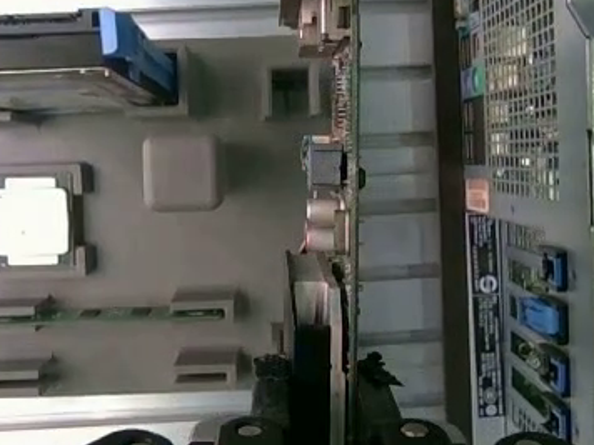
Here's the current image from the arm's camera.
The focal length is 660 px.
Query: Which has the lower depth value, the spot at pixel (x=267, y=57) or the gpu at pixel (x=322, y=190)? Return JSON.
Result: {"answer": "gpu at pixel (x=322, y=190)"}
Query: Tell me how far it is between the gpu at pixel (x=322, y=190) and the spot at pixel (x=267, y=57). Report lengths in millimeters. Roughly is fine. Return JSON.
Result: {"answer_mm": 247}
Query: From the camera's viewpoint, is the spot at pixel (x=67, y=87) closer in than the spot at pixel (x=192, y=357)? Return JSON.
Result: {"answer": true}
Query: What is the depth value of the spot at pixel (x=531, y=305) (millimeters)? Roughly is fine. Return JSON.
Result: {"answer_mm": 272}
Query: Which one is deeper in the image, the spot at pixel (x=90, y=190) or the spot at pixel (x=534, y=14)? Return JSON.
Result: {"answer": "spot at pixel (x=90, y=190)"}
